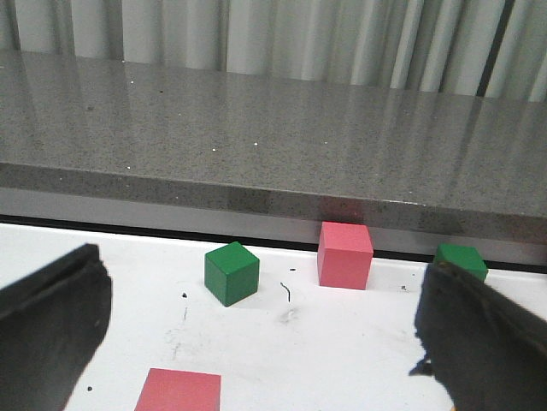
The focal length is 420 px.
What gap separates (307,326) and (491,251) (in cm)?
29.5

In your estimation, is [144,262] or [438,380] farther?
[144,262]

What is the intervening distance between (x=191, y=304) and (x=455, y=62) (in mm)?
955

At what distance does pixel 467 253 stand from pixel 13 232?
0.61 m

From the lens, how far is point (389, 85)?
1.13 m

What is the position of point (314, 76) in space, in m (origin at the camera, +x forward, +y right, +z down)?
(1.117, 0.106, -0.292)

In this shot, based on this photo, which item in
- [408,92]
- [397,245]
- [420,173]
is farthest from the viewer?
[408,92]

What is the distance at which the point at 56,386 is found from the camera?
0.08 metres

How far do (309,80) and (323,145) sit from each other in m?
0.46

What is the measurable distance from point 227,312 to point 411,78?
88.8 cm

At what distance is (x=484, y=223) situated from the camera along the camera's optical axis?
0.56m

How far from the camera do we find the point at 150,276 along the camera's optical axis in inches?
20.69

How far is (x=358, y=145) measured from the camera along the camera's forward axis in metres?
0.72

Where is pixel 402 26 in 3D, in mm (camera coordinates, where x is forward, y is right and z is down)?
(1055, 320, -400)

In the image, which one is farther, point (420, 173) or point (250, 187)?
point (420, 173)

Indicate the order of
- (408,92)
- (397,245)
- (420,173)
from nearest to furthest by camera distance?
1. (397,245)
2. (420,173)
3. (408,92)

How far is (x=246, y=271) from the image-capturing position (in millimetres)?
487

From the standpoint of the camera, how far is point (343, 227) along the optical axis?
1.806 ft

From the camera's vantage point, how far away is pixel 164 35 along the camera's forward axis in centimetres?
110.1

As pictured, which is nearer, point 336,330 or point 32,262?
point 336,330

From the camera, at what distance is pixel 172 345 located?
1.433ft

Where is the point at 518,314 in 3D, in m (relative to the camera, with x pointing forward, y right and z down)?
(0.072, 0.042, 0.022)

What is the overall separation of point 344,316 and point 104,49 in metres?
0.97
